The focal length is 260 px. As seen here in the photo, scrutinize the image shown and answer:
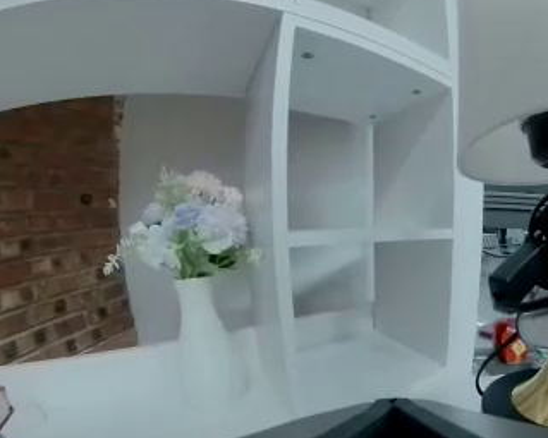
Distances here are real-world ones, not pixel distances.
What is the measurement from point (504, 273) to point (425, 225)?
1.010 ft

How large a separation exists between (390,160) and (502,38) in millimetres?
398

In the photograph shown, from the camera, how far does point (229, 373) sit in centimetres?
35.8

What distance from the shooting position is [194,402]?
0.352 meters

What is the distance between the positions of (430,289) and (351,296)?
0.284 meters

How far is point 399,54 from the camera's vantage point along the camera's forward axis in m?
0.300

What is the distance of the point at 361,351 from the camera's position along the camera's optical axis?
0.440 meters

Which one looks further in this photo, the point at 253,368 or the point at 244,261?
the point at 253,368

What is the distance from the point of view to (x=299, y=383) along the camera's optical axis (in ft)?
0.843

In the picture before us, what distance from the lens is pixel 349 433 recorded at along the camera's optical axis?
6.2cm

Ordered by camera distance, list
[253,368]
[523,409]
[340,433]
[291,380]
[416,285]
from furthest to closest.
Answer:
[253,368] > [416,285] > [291,380] > [523,409] > [340,433]

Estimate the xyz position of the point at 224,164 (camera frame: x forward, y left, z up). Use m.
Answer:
(0.514, 0.093, 0.100)

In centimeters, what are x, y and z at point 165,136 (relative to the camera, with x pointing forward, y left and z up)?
(51.8, 20.6, 15.3)

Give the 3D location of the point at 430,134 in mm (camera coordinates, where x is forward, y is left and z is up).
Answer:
(371, -241, 150)

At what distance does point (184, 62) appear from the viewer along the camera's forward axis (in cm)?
37.8

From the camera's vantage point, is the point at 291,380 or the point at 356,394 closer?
the point at 291,380

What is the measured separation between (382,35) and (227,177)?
340mm

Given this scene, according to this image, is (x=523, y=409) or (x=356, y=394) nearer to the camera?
(x=523, y=409)

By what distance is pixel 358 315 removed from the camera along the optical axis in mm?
523

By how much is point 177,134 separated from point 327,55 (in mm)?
319

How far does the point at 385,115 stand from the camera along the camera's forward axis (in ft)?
1.536

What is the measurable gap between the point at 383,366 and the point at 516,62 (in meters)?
0.451

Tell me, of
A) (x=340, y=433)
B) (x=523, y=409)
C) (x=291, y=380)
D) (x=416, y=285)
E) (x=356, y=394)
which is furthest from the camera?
(x=416, y=285)
